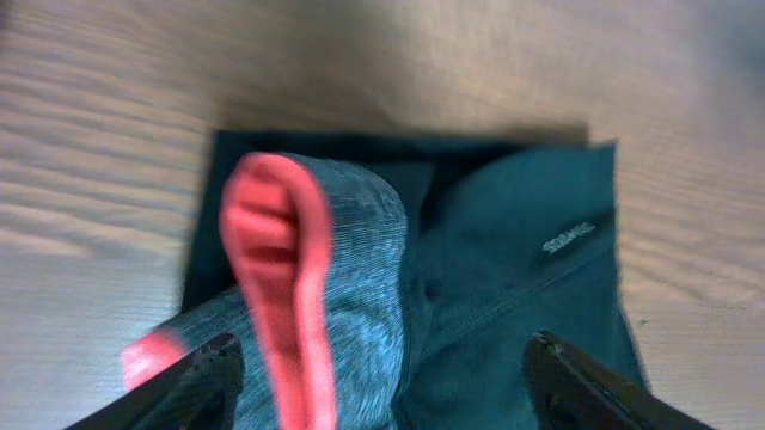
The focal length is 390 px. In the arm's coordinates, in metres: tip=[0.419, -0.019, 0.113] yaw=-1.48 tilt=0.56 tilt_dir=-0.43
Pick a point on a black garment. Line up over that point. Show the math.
Black garment: at (508, 275)
Going straight down, the gripper lands at: (315, 282)
Error right in the image ≈ 0.114 m
Error up in the image ≈ 0.003 m
Image right, in the arm's axes = (cos(yaw), sin(yaw)) = (cos(-1.48), sin(-1.48)) = (0.091, -0.996)
Image up, in the arm's axes = (-sin(yaw), cos(yaw)) = (0.996, 0.091)
Move = error right × image right + error up × image up = 0.114 × (0.091, -0.996) + 0.003 × (0.996, 0.091) = (0.013, -0.113) m
Goal = tip + move = (0.419, -0.019) + (0.013, -0.113) = (0.432, -0.132) m
Length of the move = √(0.013² + (-0.113)²) = 0.114 m
Already lined up (within 0.02 m)? 0.114 ≥ 0.02, so no
